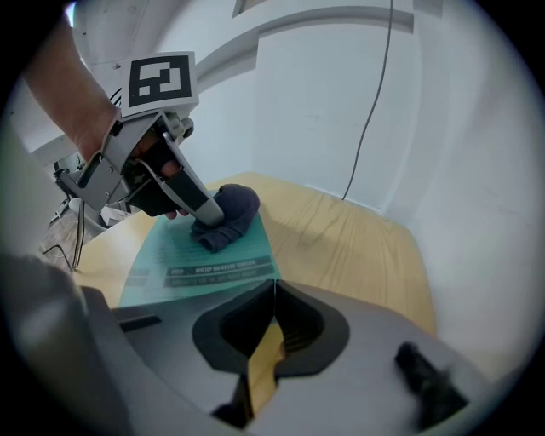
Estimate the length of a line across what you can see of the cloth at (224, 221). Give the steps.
Real span ~ 9.5 cm
Endpoints: (204, 247), (250, 188)
Span in the image = sqrt((250 - 204)**2 + (247 - 188)**2) = 75 px
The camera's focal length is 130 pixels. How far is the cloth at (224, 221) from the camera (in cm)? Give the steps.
Depth = focal length * real span / span in the image = 130 * 9.5 / 75 = 16.5 cm
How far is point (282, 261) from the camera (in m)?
0.175
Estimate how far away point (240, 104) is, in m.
0.659
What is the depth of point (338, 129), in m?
0.390
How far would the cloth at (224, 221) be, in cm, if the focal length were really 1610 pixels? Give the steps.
Depth = focal length * real span / span in the image = 1610 * 9.5 / 75 = 203.9 cm
